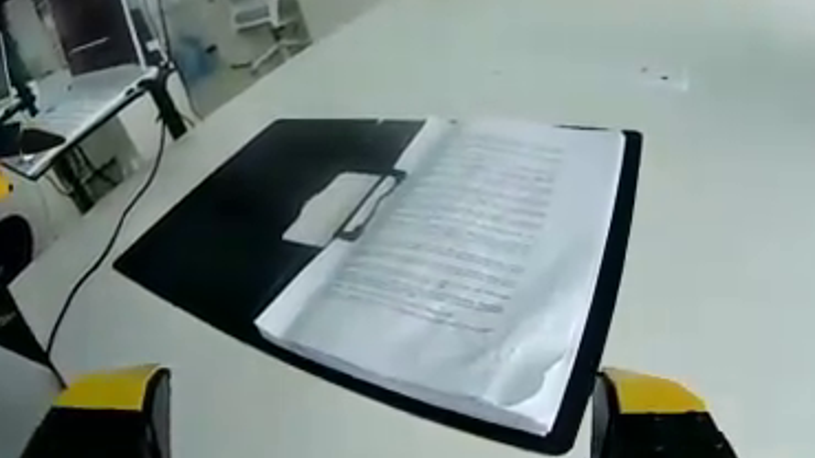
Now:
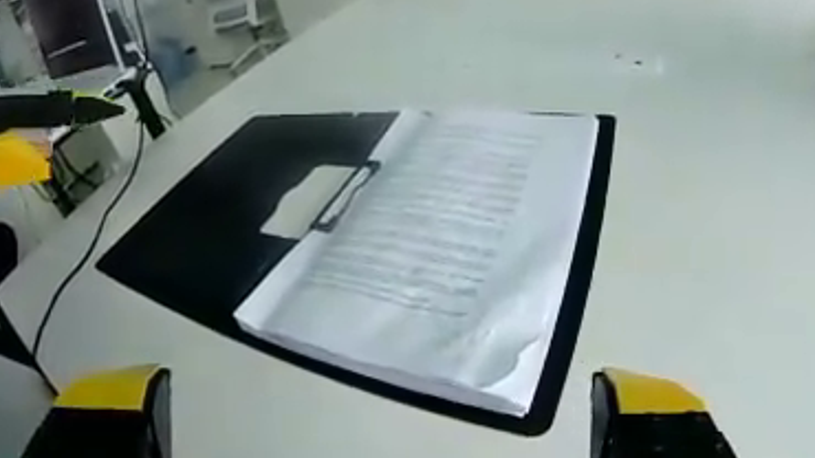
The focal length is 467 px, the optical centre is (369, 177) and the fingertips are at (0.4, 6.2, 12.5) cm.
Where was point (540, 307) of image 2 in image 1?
[566, 324]
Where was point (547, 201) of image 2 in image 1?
[574, 216]
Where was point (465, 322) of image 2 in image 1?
[492, 338]
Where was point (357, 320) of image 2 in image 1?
[381, 333]
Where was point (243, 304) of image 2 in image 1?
[264, 312]
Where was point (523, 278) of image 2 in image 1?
[550, 295]
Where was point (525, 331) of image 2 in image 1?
[551, 349]
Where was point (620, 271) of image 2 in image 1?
[644, 285]
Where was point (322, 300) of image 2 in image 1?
[346, 311]
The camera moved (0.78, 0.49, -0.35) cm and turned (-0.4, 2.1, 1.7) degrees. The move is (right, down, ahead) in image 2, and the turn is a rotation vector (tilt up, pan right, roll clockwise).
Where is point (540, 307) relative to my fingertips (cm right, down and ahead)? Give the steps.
Same point in image 1: (566, 324)
Lens distortion: too large to triangulate
Depth by eye ≈ 25.4 cm
Right of the camera ≈ 10.1 cm
Down from the camera ≈ 7.6 cm
From the fingertips = (right, down, depth) - fingertips = (10.1, 7.6, 25.4) - (0.4, 6.2, 12.5) = (9.7, 1.4, 12.9) cm
Would the fingertips close on that exact spot? no
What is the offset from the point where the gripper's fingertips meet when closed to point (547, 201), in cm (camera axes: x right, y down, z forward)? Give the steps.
Same point in image 1: (574, 216)
Lens distortion: small
Without the rotation = (574, 216) rotated by (0.4, -2.1, -1.7) degrees = (555, 206)
Disparity in x = 555 - 547 = 8 px, too small to triangulate
Depth by eye ≈ 33.3 cm
Right of the camera ≈ 13.4 cm
Down from the camera ≈ 1.8 cm
From the fingertips = (right, down, depth) - fingertips = (13.4, 1.8, 33.3) - (0.4, 6.2, 12.5) = (13.0, -4.4, 20.8) cm
Would the fingertips close on that exact spot? no
